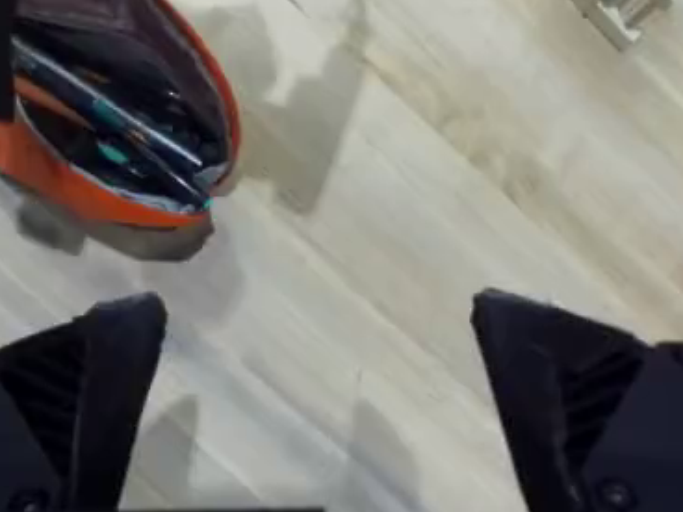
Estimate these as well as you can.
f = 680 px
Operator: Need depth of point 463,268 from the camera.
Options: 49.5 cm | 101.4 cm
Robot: 49.5 cm
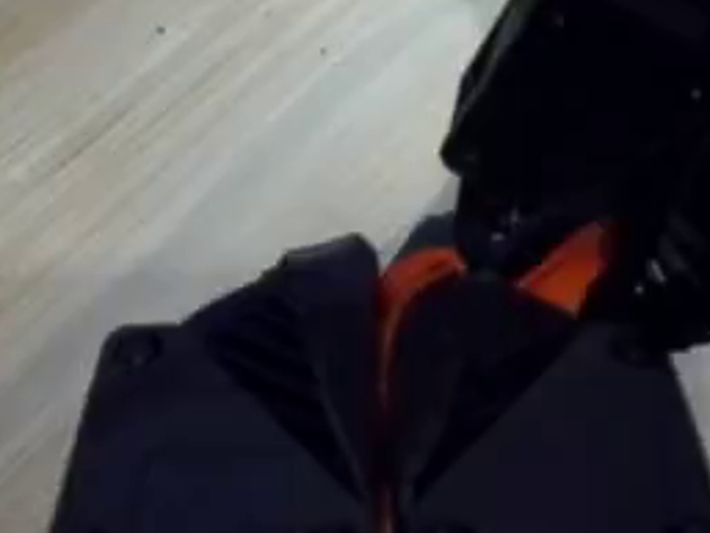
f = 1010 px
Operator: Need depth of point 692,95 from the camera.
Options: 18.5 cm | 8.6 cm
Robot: 18.5 cm
